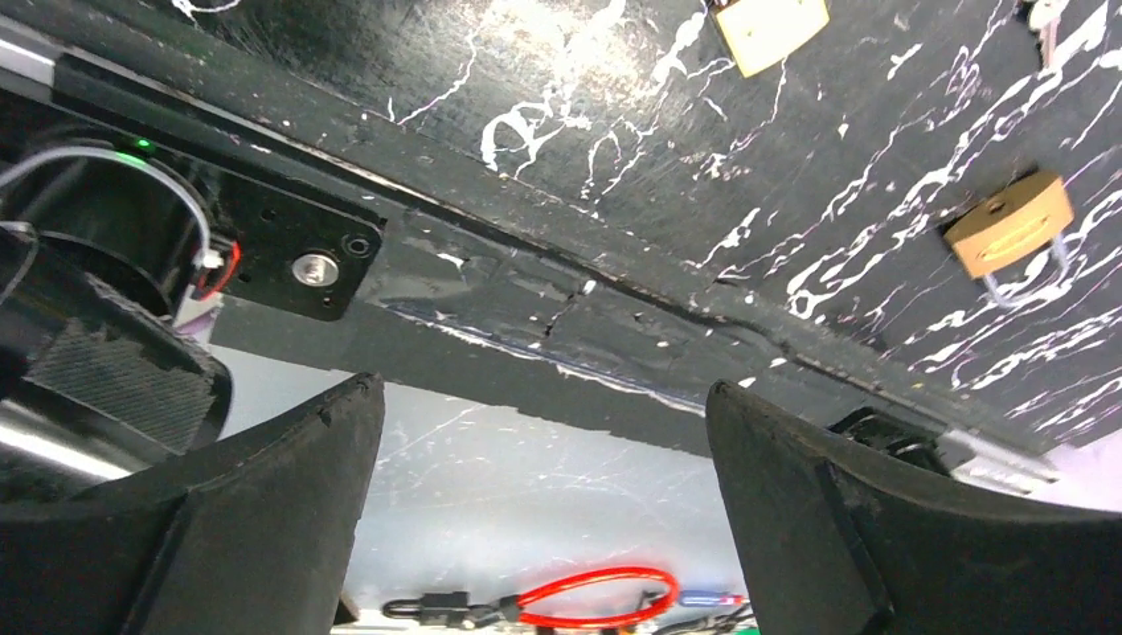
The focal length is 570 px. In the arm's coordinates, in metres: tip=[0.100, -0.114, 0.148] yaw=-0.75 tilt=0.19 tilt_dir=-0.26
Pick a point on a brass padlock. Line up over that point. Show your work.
Brass padlock: at (1018, 221)
Spot straight below the gripper: (492, 139)
Error right in the picture ≈ 0.282 m
Error up in the picture ≈ -0.062 m
Picture right, in the arm's axes = (cos(yaw), sin(yaw)) = (cos(-0.75), sin(-0.75)) = (0.732, -0.682)
Picture up, in the arm's axes = (-sin(yaw), cos(yaw)) = (0.682, 0.732)
Move = error right × picture right + error up × picture up = 0.282 × (0.732, -0.682) + (-0.062) × (0.682, 0.732) = (0.164, -0.238) m
Goal = tip + move = (0.100, -0.114) + (0.164, -0.238) = (0.264, -0.352) m
Length of the move = √(0.164² + (-0.238)²) = 0.289 m
Lined up before moving (within 0.02 m)? 0.289 ≥ 0.02, so no
